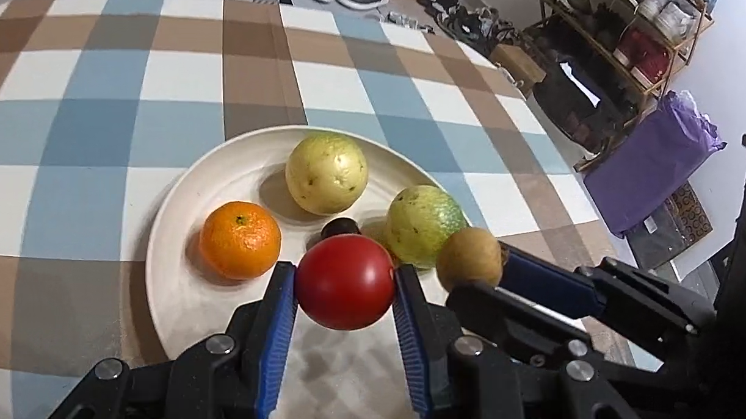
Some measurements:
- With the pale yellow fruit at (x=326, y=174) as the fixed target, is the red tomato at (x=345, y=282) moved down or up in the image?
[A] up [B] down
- A
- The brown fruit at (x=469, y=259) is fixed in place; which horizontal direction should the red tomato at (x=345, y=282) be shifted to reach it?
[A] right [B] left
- A
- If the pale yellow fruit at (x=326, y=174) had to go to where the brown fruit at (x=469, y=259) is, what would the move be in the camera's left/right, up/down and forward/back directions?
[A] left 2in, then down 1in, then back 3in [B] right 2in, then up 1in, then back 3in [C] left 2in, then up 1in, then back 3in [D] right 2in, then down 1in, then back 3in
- D
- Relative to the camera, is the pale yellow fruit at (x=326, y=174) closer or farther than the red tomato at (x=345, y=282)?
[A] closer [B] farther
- B
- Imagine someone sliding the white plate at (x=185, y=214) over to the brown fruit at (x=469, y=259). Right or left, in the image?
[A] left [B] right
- B
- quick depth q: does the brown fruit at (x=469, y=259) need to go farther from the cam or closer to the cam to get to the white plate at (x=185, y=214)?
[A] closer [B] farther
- B
